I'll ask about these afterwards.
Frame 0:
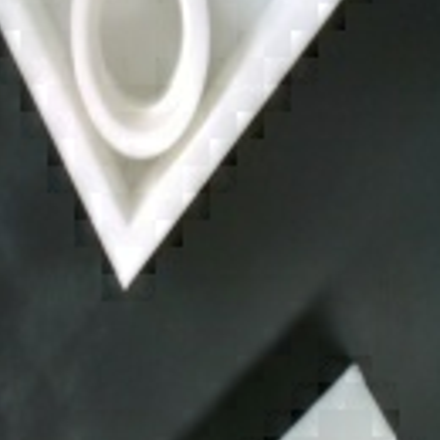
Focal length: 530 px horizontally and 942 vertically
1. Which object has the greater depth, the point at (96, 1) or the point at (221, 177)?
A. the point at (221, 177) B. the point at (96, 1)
A
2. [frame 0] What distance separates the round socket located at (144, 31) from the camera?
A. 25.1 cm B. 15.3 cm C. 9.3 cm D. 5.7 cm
B
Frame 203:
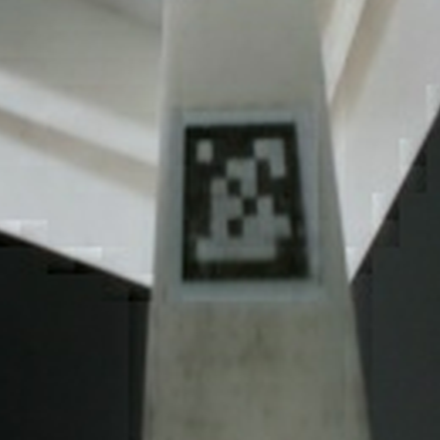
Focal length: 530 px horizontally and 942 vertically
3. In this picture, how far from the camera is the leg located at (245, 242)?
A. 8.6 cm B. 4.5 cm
A
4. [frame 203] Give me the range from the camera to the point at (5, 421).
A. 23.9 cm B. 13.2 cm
A
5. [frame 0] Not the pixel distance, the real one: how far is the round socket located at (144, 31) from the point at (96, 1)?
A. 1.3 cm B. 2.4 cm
B
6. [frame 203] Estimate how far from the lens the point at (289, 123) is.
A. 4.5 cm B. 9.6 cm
B
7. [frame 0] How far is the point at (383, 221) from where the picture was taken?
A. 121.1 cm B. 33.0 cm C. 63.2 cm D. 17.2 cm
D
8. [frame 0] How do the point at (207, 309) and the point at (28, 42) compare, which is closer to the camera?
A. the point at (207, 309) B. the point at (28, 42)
B
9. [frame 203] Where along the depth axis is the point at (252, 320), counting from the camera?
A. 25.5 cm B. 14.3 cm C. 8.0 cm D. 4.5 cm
C
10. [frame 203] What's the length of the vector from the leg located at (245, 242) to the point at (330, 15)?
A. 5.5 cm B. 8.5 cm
A
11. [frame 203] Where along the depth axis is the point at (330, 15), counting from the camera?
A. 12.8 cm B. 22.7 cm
A
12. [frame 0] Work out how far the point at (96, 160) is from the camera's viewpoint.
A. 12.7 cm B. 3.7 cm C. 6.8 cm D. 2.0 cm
A
